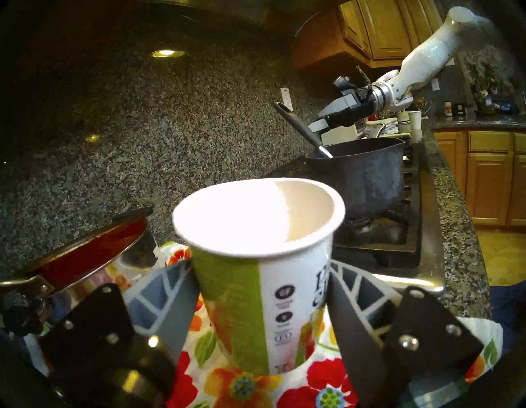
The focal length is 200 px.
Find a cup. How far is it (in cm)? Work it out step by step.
Pixel: (258, 235)
Edge pixels: (245, 180), (311, 352)
Size in pixels = √((311 - 245)² + (352 - 180)²) = 184 px
Physical size ≈ 10.8 cm
Depth = focal length × physical size / size in pixels = 200 × 10.8 / 184 = 11.7 cm
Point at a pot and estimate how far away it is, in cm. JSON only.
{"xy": [364, 170], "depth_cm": 25.1}
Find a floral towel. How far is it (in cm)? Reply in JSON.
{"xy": [207, 380], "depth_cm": 15.1}
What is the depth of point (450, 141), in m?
1.176
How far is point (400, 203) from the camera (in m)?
0.298
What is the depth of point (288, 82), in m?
0.947
